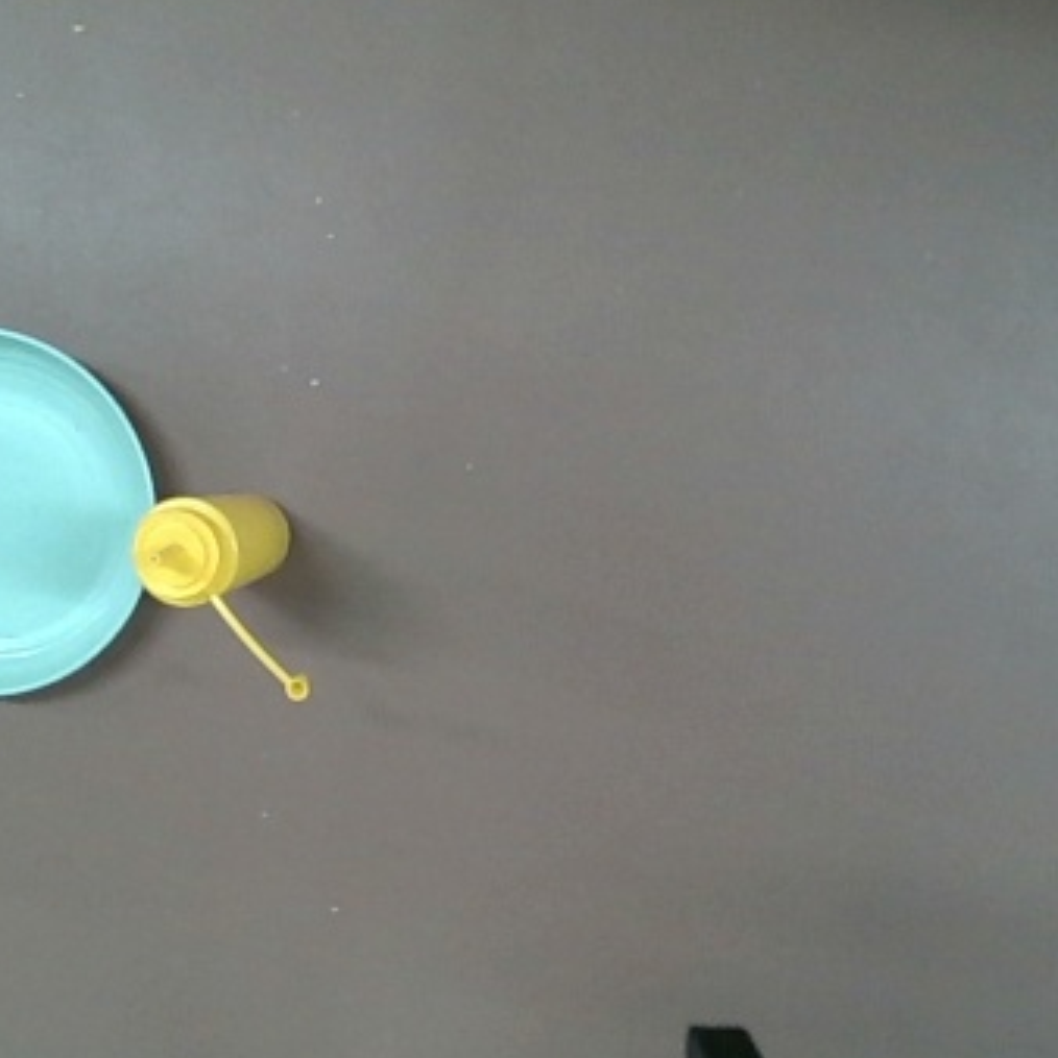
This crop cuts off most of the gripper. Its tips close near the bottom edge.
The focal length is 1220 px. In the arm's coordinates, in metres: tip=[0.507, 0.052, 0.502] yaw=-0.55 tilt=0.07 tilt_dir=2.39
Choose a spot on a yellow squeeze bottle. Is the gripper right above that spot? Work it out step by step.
Yellow squeeze bottle: pixel (201, 546)
Where the gripper would land: (459, 627)
Offset right in the image ≈ -0.104 m
Offset up in the image ≈ 0.053 m
Image right, in the arm's axes = (cos(yaw), sin(yaw)) = (cos(-0.55), sin(-0.55)) = (0.853, -0.523)
Image up, in the arm's axes = (-sin(yaw), cos(yaw)) = (0.523, 0.853)
Move = offset right · image right + offset up · image up = -0.104 · (0.853, -0.523) + 0.053 · (0.523, 0.853) = (-0.061, 0.100) m
Target = tip + move = (0.507, 0.052) + (-0.061, 0.100) = (0.446, 0.152) m
Length of the move = √((-0.061)² + 0.100²) = 0.117 m
Lined up (within 0.02 m)? 0.117 ≥ 0.02, so no
